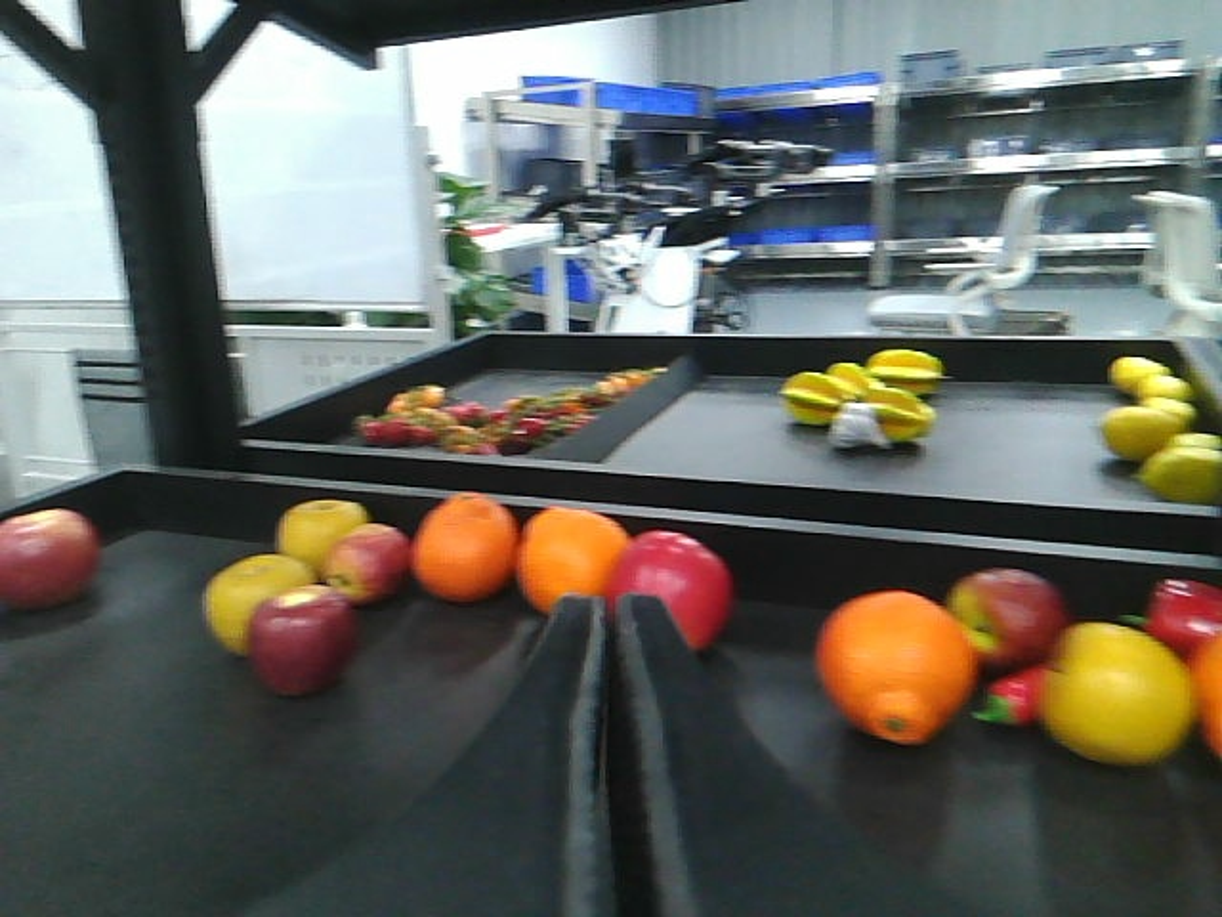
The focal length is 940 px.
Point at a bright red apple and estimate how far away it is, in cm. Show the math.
Location: (669, 564)
Edge pixels: (620, 557), (730, 611)
Apparent size = sqrt((730 - 620)^2 + (611 - 557)^2) = 123 px
Real size: about 8.9 cm
Distance = focal length * real size / apparent size = 940 * 8.9 / 123 = 68.0 cm
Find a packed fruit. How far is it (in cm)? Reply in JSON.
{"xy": [422, 415], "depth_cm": 125.5}
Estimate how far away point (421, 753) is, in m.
0.616
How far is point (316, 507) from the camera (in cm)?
86.5
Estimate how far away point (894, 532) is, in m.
0.751
